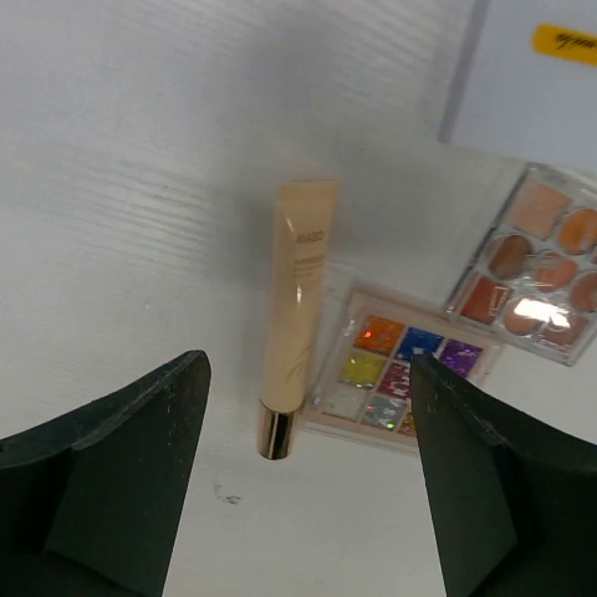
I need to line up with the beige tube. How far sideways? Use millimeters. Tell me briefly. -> It's 7 millimeters left.
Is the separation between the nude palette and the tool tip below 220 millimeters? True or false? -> true
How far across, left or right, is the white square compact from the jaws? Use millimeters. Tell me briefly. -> My estimate is 81 millimeters right.
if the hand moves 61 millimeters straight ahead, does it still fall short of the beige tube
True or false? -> false
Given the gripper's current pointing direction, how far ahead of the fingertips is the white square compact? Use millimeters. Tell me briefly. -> 75 millimeters.
